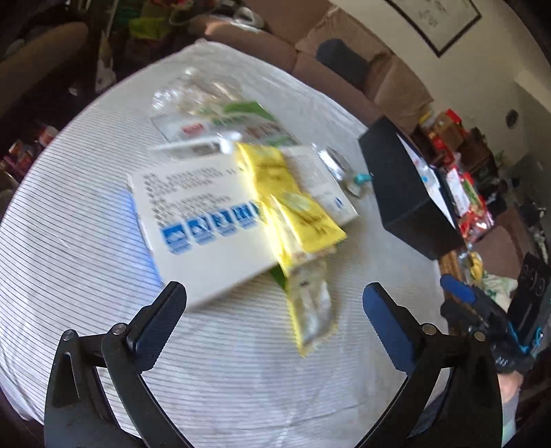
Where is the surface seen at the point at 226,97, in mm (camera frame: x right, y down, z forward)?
(-88, -234, 340)

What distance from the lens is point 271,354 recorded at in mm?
175

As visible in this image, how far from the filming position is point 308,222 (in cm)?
21.3

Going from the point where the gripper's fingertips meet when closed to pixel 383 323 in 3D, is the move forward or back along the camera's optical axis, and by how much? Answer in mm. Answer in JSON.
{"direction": "back", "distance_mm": 50}

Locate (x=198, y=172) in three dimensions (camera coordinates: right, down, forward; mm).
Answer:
(-76, -52, 201)

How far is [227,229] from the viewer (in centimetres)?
18.8

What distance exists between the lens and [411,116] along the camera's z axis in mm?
1386

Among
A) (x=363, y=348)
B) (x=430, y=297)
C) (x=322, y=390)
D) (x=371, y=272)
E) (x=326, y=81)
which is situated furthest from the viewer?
(x=326, y=81)

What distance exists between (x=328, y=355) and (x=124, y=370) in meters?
0.220

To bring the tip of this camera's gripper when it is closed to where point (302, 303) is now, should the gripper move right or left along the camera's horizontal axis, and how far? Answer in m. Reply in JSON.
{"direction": "right", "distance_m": 0.029}

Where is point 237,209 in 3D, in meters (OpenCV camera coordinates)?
(-0.035, -0.013, 0.204)

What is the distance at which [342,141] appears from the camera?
501mm

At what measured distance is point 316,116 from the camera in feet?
1.635

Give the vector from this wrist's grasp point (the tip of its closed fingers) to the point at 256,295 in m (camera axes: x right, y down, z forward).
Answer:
(-0.017, 0.035, 0.069)

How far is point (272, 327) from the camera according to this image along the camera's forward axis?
19.0 cm

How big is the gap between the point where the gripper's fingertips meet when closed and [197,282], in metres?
0.065

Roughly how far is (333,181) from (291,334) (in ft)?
0.719

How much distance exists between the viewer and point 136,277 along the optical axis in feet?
0.489

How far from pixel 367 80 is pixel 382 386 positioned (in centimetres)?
186.0

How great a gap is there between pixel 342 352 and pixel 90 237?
0.294 meters

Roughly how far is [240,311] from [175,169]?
5.90 inches

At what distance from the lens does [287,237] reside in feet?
0.647

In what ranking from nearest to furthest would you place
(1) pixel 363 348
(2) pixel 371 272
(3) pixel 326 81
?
(1) pixel 363 348
(2) pixel 371 272
(3) pixel 326 81

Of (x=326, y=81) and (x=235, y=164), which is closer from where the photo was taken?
(x=235, y=164)

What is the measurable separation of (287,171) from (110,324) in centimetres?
24.1

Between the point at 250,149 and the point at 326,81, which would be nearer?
the point at 250,149

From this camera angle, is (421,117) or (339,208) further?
(421,117)
